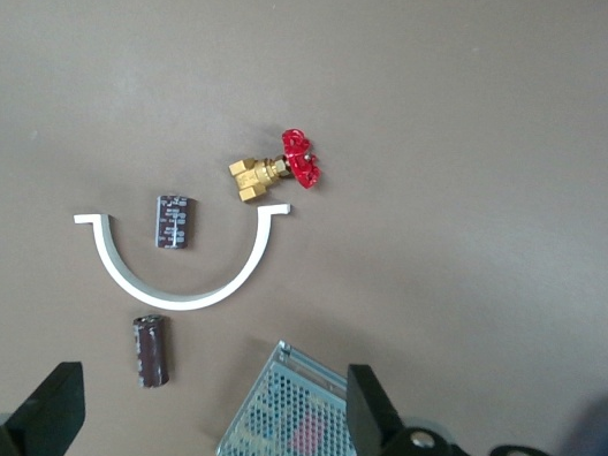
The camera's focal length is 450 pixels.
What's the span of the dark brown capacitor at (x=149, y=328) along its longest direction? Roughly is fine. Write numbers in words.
sixty-seven millimetres
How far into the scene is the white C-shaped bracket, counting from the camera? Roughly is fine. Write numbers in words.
four hundred ten millimetres
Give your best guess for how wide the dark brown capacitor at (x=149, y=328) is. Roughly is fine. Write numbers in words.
twenty-seven millimetres
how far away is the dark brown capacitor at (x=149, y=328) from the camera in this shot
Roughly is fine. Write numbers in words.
four hundred fourteen millimetres
